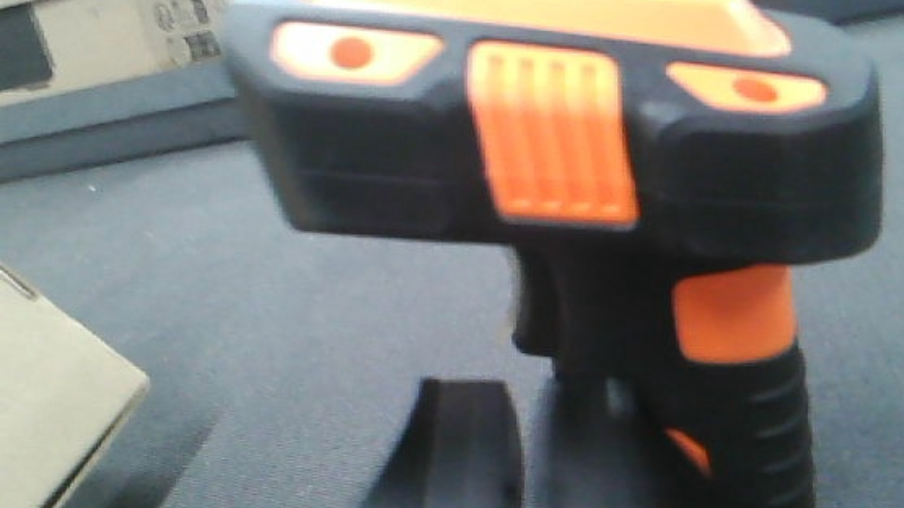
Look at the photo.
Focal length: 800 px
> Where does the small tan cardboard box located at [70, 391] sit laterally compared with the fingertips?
Left by 15.8 cm.
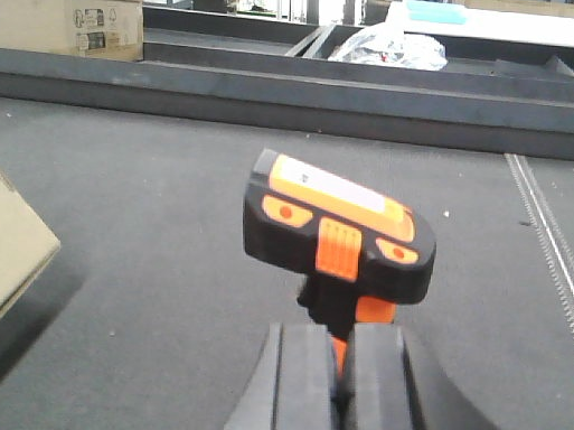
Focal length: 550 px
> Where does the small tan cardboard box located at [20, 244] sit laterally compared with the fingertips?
Left by 22.1 cm.
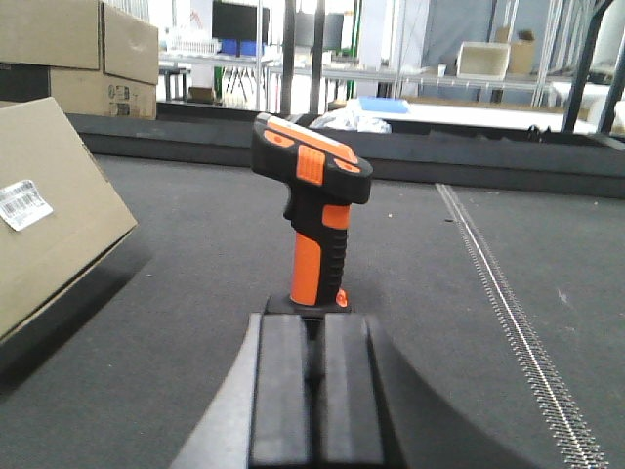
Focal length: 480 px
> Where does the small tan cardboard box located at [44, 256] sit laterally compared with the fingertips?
Left by 22.0 cm.
